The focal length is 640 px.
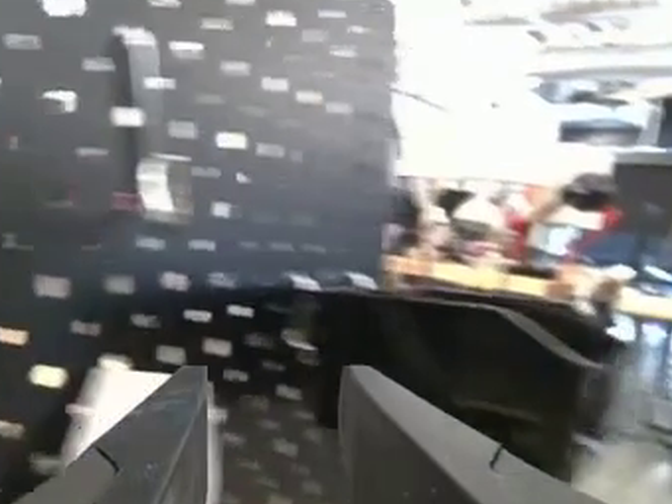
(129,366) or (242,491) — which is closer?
(129,366)

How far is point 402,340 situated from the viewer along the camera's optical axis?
0.243m

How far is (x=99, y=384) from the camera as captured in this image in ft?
0.594

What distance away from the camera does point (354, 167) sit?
310 millimetres

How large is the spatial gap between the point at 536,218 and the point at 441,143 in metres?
0.377

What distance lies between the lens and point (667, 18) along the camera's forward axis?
3708 millimetres

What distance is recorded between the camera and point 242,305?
0.780 ft

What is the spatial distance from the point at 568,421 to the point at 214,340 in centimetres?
12.0

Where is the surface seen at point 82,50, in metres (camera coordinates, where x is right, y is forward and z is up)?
(-0.068, 0.165, 0.054)

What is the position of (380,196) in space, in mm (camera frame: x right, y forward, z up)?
(21, 340, 28)

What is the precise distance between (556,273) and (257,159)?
1939mm

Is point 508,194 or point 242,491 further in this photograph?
point 508,194

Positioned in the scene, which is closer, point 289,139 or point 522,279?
point 289,139

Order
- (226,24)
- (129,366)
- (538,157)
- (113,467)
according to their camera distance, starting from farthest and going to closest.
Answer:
(538,157), (226,24), (129,366), (113,467)

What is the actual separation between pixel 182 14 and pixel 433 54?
13.398 feet

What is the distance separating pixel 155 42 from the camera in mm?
189

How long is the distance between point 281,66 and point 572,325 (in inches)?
6.09

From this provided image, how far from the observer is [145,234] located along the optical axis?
190mm

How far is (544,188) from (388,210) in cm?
178.1

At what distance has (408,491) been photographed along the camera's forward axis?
0.260ft

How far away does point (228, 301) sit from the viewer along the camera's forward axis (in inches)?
9.07

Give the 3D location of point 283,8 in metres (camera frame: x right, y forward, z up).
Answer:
(-0.021, 0.248, 0.092)

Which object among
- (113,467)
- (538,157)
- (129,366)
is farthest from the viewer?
(538,157)
